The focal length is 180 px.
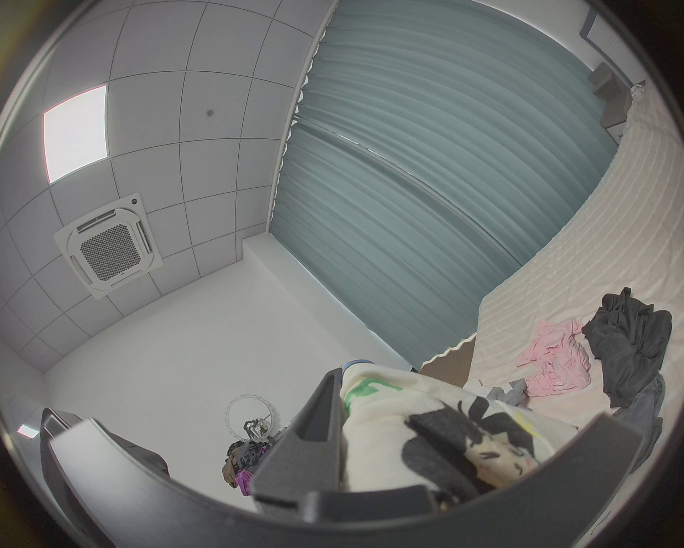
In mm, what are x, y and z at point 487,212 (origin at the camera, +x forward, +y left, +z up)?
(1077, -1050, 443)

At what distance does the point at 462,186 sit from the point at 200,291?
306.6 centimetres

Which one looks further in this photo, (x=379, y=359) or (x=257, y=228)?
(x=257, y=228)

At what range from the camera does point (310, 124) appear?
1.56 metres

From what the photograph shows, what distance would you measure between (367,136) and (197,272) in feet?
8.47

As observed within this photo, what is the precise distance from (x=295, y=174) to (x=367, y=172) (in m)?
0.95

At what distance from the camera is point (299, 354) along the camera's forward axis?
2.08m

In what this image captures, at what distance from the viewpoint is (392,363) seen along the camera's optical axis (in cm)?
202.4

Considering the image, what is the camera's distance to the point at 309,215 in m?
2.14

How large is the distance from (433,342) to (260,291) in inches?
90.17

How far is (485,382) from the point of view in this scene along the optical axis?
22.26 inches

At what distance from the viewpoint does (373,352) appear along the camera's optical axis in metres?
2.10

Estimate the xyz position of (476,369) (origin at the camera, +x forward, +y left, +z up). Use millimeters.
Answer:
(688, -629, -448)

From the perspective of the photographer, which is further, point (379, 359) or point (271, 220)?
point (271, 220)

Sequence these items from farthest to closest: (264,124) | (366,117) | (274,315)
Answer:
(274,315)
(264,124)
(366,117)

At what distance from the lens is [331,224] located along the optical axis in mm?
2008

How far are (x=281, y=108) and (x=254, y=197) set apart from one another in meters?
1.11

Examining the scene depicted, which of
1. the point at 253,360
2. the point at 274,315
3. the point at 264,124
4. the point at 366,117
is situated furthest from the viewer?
the point at 274,315

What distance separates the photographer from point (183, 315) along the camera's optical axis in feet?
5.90

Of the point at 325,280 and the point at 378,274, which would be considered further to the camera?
the point at 325,280

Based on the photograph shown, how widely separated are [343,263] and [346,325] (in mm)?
758

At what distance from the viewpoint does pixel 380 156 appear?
1355 mm

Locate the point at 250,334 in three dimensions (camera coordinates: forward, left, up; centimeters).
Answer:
(202.4, 109.9, -72.5)
